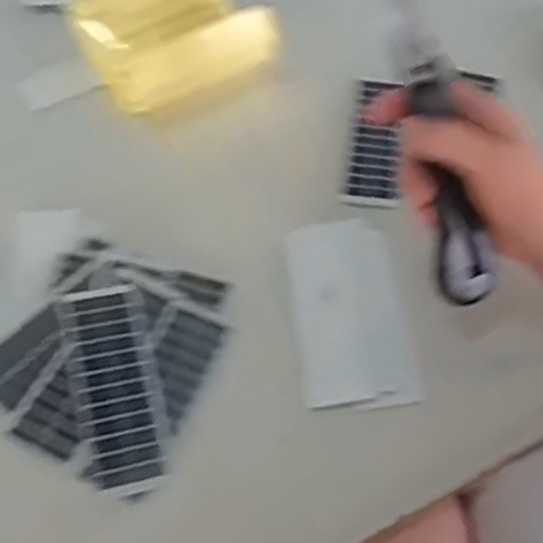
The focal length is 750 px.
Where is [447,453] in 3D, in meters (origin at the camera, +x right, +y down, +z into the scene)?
(0.107, 0.111, 0.444)

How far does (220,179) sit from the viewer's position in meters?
0.586

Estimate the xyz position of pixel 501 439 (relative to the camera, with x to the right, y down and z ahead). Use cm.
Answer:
(14.1, 10.3, 44.3)

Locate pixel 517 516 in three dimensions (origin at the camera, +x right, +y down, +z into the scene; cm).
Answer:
(15.0, 14.9, 43.5)

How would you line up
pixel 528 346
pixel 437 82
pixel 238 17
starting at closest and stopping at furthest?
pixel 437 82 → pixel 528 346 → pixel 238 17

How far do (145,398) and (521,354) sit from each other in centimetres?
23.2

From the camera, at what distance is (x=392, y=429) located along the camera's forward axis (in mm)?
447

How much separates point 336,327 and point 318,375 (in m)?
0.035

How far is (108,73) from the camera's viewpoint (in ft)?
2.011

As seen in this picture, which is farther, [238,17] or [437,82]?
[238,17]

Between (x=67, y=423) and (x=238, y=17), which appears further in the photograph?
(x=238, y=17)

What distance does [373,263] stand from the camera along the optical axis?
1.652 ft

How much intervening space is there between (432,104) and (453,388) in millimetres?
172

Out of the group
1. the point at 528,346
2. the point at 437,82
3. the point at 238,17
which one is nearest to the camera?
the point at 437,82

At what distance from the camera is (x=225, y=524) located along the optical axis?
0.428 meters

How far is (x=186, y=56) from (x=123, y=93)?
0.208 ft

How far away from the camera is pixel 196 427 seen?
454mm

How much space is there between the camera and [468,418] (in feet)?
1.471

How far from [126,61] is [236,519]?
353 mm

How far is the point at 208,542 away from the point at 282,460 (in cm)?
6.2

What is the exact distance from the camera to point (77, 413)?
45.2 cm

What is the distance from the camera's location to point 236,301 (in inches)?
19.86
